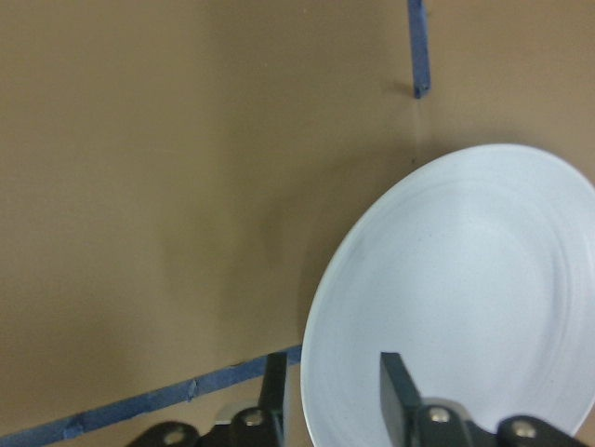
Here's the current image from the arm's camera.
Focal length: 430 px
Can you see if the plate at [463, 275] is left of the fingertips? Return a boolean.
False
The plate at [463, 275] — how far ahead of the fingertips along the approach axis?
9.1 cm
